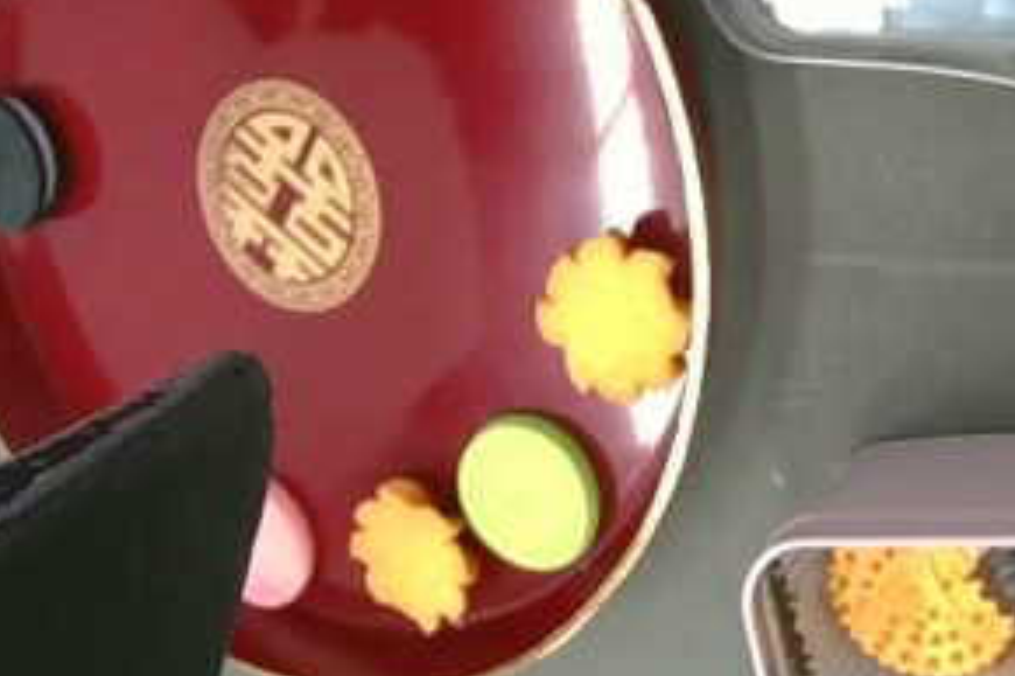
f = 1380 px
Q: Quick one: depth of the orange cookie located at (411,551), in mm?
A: About 400 mm.
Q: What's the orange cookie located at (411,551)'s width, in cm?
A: About 4.2 cm.
